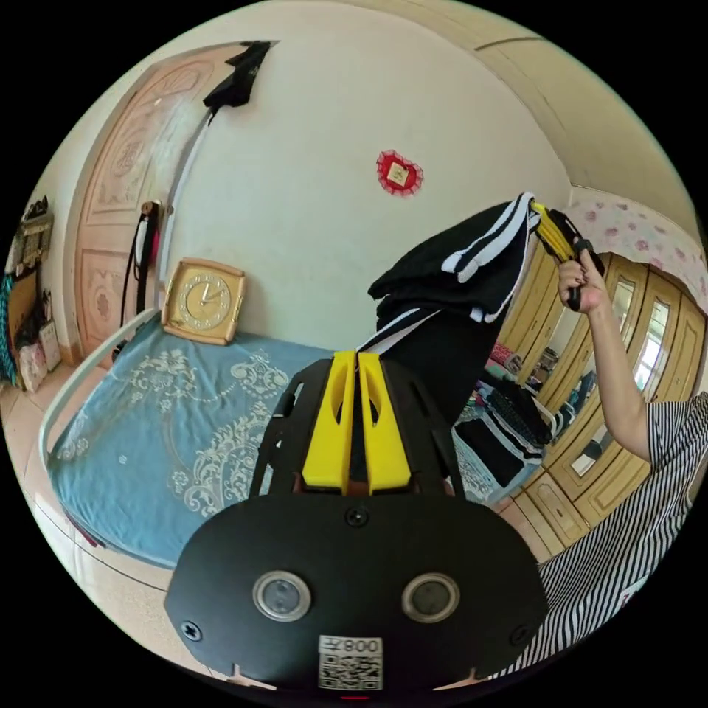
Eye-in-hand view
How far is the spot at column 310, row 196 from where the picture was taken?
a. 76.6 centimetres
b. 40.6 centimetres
a
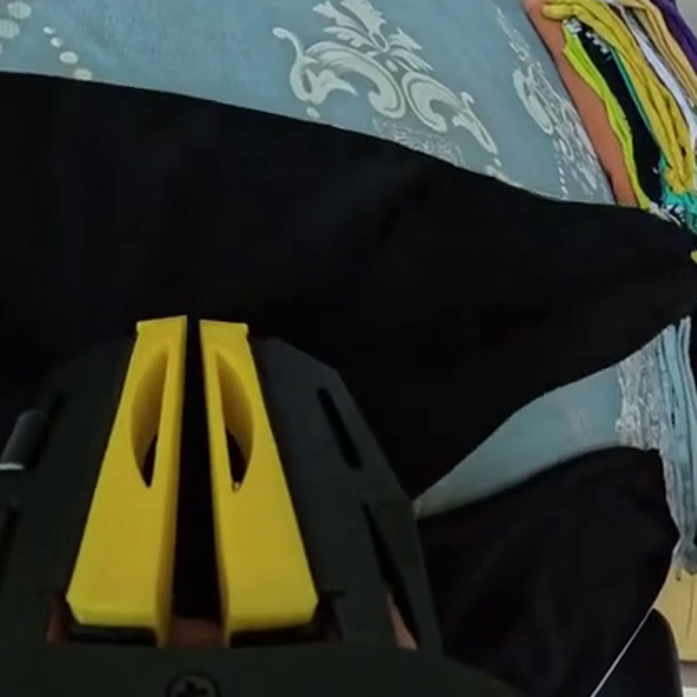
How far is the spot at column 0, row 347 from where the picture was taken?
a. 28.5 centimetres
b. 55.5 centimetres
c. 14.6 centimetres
c
